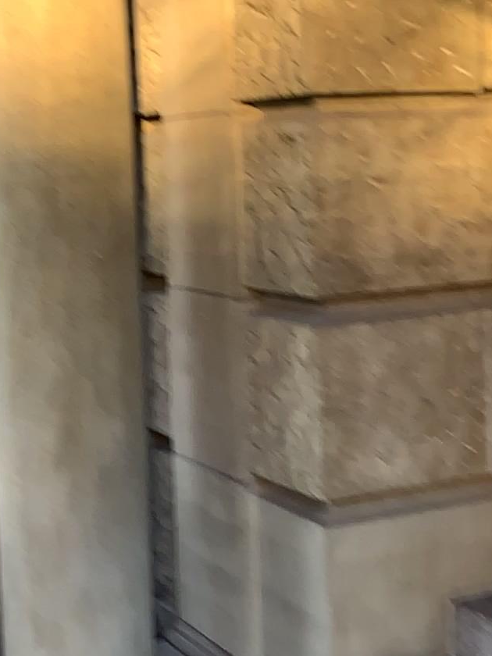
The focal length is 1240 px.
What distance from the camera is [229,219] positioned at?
11.0 feet

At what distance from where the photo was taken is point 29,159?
3095 mm

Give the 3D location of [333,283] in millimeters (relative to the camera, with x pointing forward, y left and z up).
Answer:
(3131, -218, 114)

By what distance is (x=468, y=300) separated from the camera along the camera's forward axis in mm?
3363

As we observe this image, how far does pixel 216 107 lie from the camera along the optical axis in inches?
132

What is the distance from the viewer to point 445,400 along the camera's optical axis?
3.36m

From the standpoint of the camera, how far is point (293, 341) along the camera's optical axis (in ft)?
10.2

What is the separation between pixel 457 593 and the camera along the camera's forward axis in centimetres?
343

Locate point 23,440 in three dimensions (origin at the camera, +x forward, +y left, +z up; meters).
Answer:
(3.19, 0.57, -0.29)

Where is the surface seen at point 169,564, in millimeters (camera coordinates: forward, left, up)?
(3763, 228, -699)

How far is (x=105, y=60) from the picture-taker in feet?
10.5

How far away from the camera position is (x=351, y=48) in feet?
10.2
